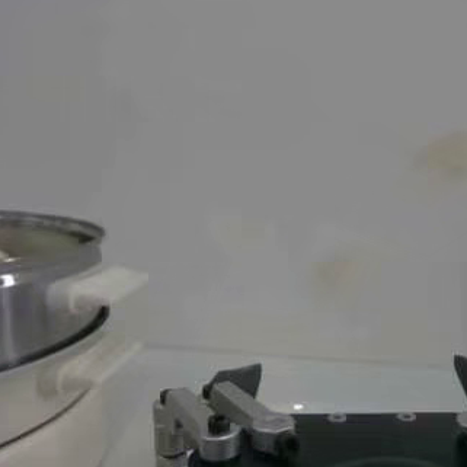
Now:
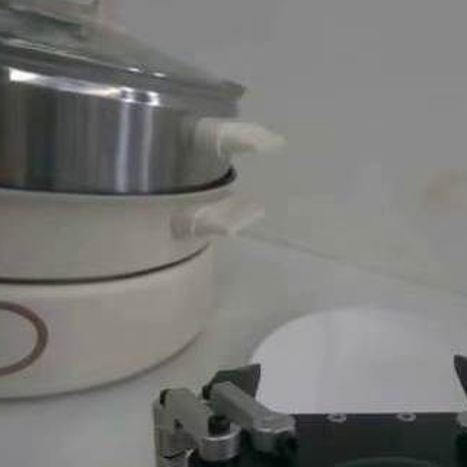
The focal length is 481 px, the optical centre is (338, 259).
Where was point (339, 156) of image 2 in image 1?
[230, 256]
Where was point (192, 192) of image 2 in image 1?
[61, 351]
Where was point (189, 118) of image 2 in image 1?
[46, 287]
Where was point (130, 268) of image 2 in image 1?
[5, 438]
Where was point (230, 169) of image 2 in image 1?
[102, 309]
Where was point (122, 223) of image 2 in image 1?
out of view
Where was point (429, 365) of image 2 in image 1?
hidden
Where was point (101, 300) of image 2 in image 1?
out of view
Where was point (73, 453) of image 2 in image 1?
out of view
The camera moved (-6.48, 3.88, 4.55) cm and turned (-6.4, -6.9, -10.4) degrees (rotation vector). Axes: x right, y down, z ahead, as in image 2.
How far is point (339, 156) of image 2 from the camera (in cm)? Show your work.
Same point in image 1: (230, 256)
Lens distortion: small
Without the rotation = (230, 256) rotated by (6.4, 6.9, 10.4) degrees = (296, 189)
Parallax in x = 296 − 339 = -43 px
Pixels from centre = 296 − 338 = -42 px
Depth = (focal length × move right − pixels from centre × move ahead) ÷ parallax = (481 × (-6.48) − (-42) × 4.55) ÷ (-43) = (-3116.88 − (-191.1)) ÷ (-43) = -2925.78 ÷ (-43) = 68.0 cm
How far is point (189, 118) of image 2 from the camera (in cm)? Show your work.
Same point in image 1: (46, 287)
Lens distortion: small
Without the rotation = (46, 287) rotated by (6.4, 6.9, 10.4) degrees = (123, 188)
Parallax in y = 188 − 118 = 70 px
Pixels from centre = 188 − 259 = -71 px
Depth = (focal length × move down − pixels from centre × move ahead) ÷ parallax = (481 × 3.88 − (-71) × 4.55) ÷ 70 = (1866.28 − (-323.05)) ÷ 70 = 2189.33 ÷ 70 = 31.3 cm
